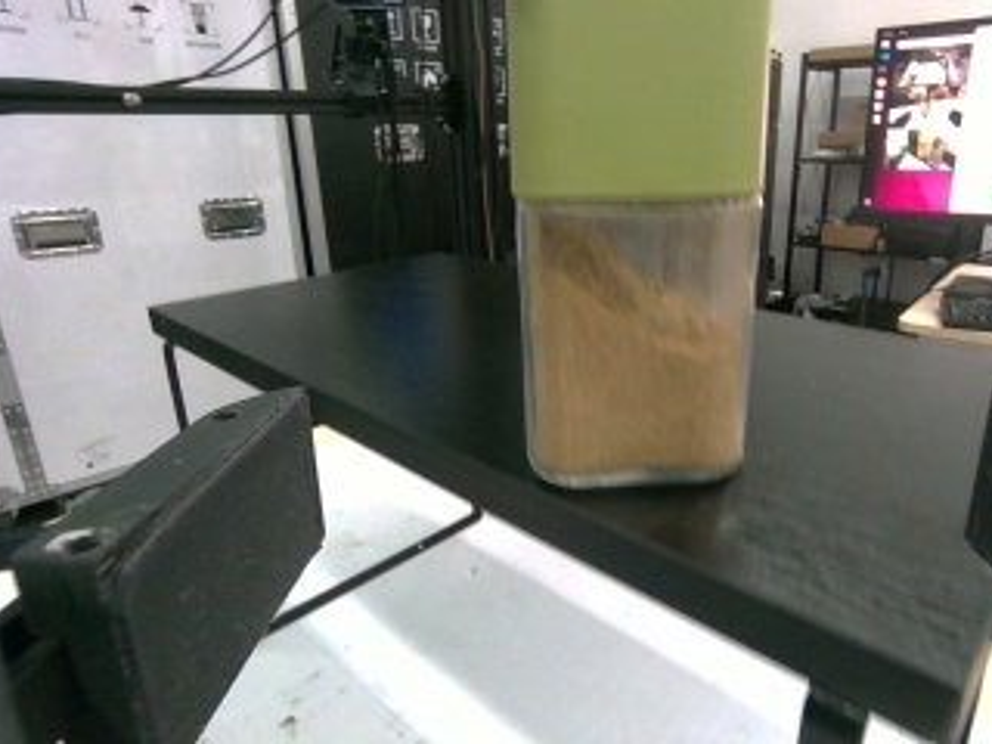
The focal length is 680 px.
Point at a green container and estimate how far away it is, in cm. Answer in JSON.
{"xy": [637, 75], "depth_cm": 14.1}
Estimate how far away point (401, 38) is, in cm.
197.5
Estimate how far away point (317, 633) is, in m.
0.43
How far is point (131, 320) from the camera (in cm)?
167.9
